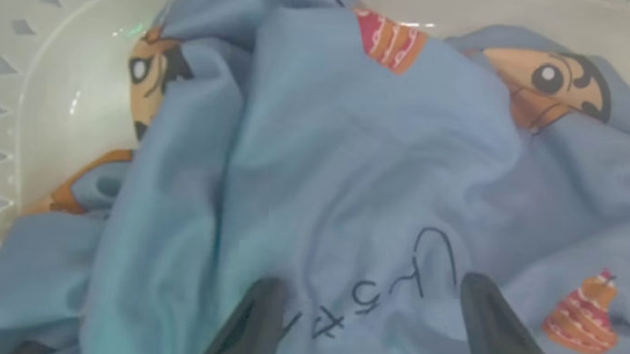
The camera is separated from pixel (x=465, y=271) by 9.6cm.
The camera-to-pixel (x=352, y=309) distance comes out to 9.0cm.
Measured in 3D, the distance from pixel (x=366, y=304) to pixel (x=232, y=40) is 6.0cm.
